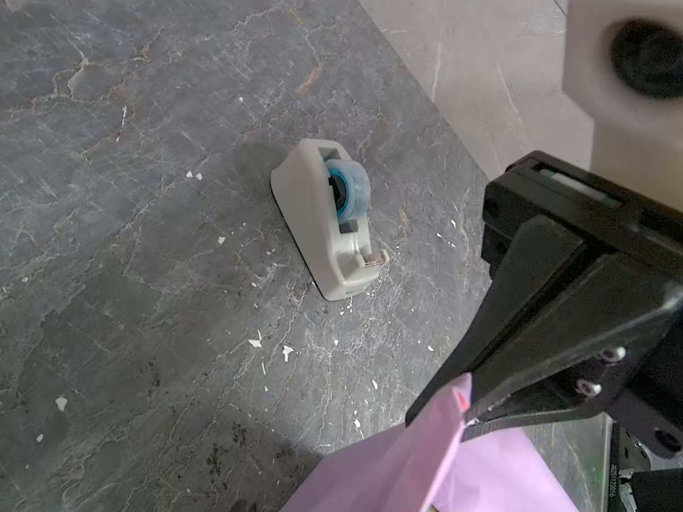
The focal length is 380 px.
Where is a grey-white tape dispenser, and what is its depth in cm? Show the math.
Location: (328, 221)
Edge pixels: (291, 234), (370, 198)
Span in the image = √((370 − 291)² + (234 − 198)²) = 87 px
Actual span ≈ 6.8 cm
Distance = focal length × actual span / span in the image = 380 × 6.8 / 87 = 29.7 cm
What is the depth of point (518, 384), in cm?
11.2
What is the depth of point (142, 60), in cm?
29.7
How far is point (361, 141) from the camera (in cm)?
43.3
